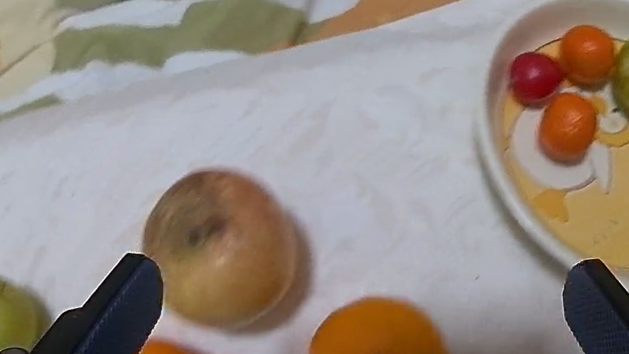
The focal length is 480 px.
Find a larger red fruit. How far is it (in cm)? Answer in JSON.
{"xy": [534, 73], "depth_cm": 25.9}
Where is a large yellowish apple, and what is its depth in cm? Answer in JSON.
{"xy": [219, 238], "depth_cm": 18.1}
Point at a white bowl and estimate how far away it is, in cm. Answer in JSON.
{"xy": [547, 17], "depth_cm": 28.4}
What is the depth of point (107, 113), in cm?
28.3
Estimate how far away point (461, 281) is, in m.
0.230
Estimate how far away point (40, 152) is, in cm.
26.8
